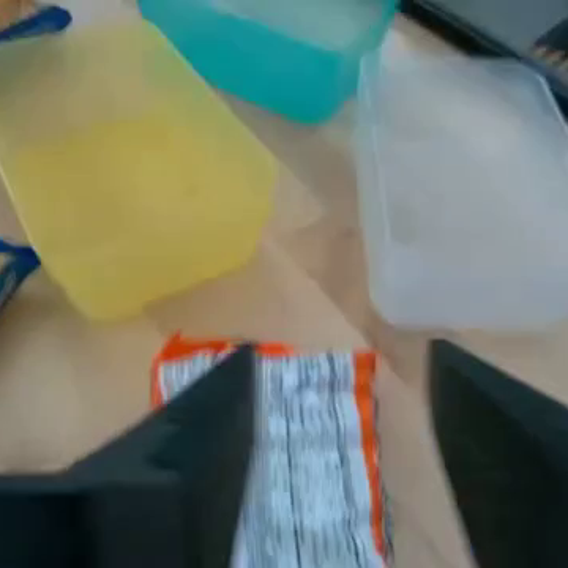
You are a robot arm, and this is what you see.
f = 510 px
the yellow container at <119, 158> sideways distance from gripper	0.132 meters left
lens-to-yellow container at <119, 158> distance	0.353 meters
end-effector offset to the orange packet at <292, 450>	0.011 meters left, 0.099 meters down and 0.100 meters forward
